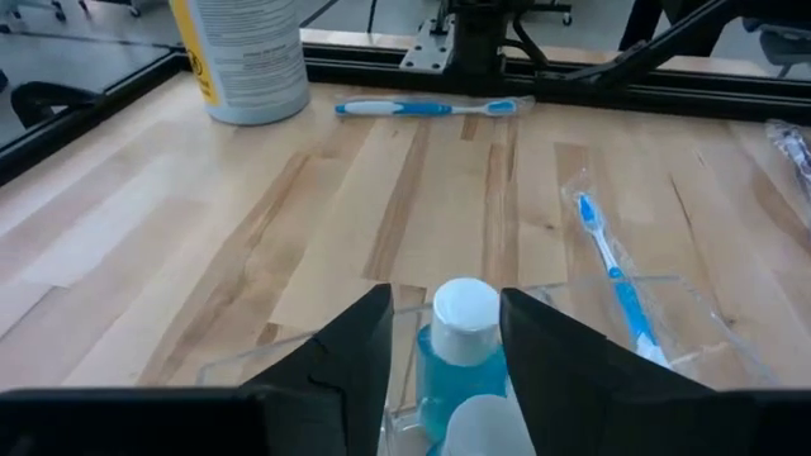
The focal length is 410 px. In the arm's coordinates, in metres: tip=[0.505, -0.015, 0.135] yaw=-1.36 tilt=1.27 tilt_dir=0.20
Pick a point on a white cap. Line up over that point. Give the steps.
White cap: pixel (465, 298)
Spot straight below the gripper: (431, 415)
Gap right in the image ≈ 0.009 m
Gap up in the image ≈ 0.017 m
Image right, in the arm's axes = (cos(yaw), sin(yaw)) = (cos(-1.36), sin(-1.36)) = (0.209, -0.978)
Image up, in the arm's axes = (-sin(yaw), cos(yaw)) = (0.978, 0.209)
Move = gap right × image right + gap up × image up = 0.009 × (0.209, -0.978) + 0.017 × (0.978, 0.209) = (0.019, -0.005) m
New position = tip + move = (0.505, -0.015) + (0.019, -0.005) = (0.524, -0.020) m
Length of the move = √(0.019² + (-0.005)²) = 0.01965 m
Lined up before moving (within 0.02 m)? 0.01965 < 0.02, so yes
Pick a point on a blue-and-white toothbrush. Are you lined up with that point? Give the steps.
Blue-and-white toothbrush: pixel (626, 293)
Spot straight below the gripper: (431, 415)
Gap right in the image ≈ 0.127 m
Gap up in the image ≈ 0.102 m
Image right, in the arm's axes = (cos(yaw), sin(yaw)) = (cos(-1.36), sin(-1.36)) = (0.209, -0.978)
Image up, in the arm's axes = (-sin(yaw), cos(yaw)) = (0.978, 0.209)
Move = gap right × image right + gap up × image up = 0.127 × (0.209, -0.978) + 0.102 × (0.978, 0.209) = (0.126, -0.103) m
New position = tip + move = (0.505, -0.015) + (0.126, -0.103) = (0.631, -0.118) m
Length of the move = √(0.126² + (-0.103)²) = 0.163 m
Lined up (within 0.02 m)? 0.163 ≥ 0.02, so no
